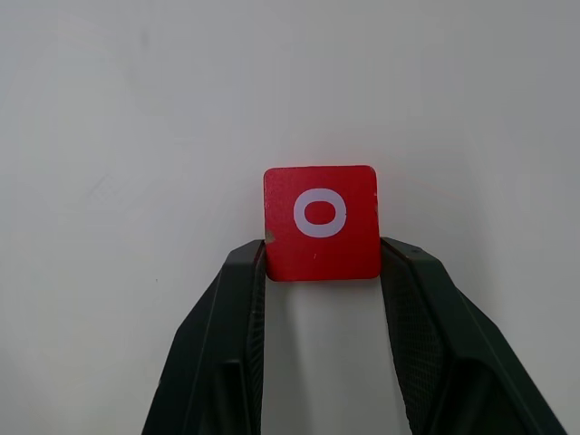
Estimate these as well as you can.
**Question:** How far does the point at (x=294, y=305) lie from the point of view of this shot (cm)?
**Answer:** Close to 10.7 cm.

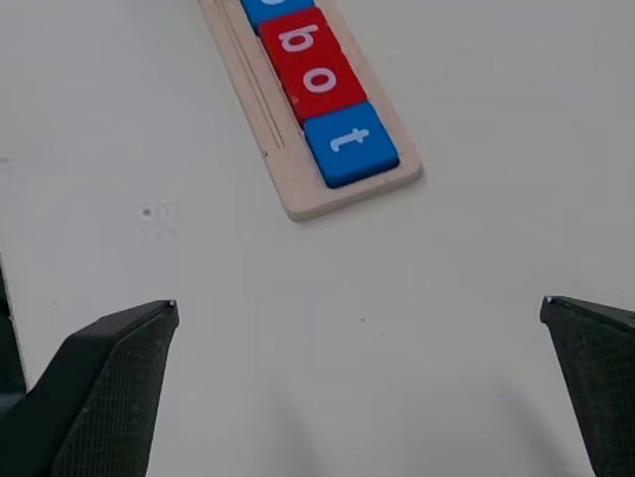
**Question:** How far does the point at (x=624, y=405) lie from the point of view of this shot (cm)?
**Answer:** Close to 7.8 cm.

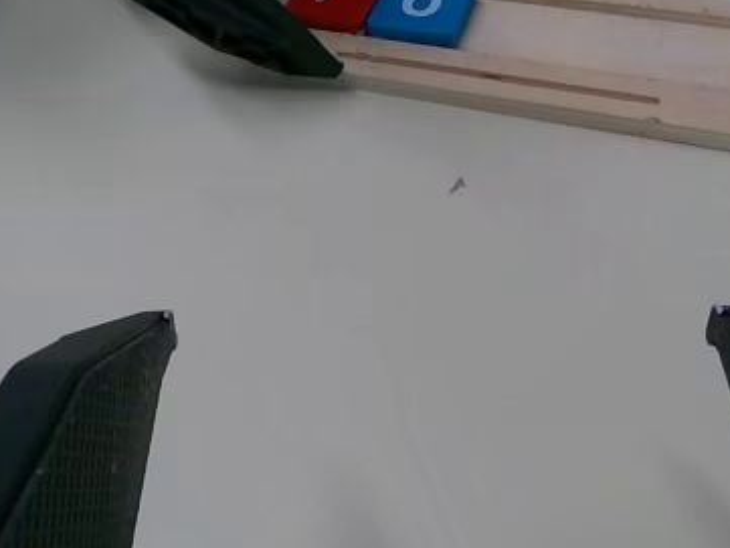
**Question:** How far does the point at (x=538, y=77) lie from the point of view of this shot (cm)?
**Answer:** Close to 26.1 cm.

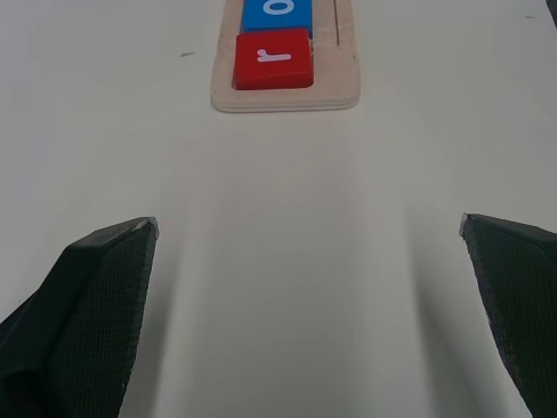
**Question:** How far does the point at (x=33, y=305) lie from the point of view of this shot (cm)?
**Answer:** Close to 6.6 cm.

